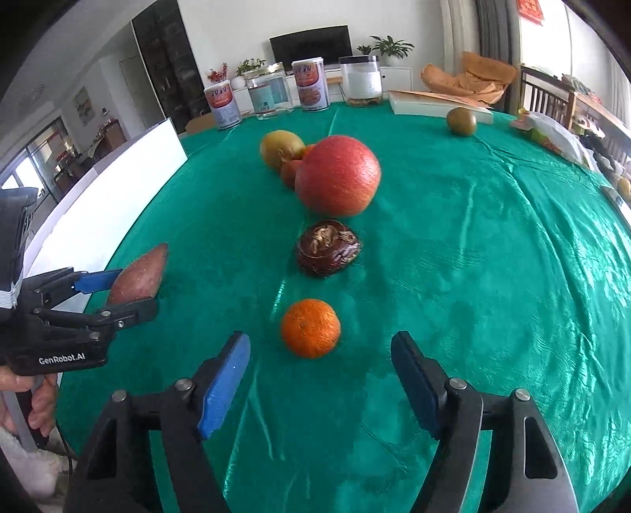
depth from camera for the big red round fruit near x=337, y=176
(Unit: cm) 15.8 cm.
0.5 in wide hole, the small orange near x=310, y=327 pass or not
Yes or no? No.
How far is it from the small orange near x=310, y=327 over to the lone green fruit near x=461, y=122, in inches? 14.0 in.
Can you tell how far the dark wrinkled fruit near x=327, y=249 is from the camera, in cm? 15.6 cm.
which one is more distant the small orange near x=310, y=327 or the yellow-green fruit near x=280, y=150 The yellow-green fruit.
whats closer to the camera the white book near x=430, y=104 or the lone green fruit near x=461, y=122 The lone green fruit.
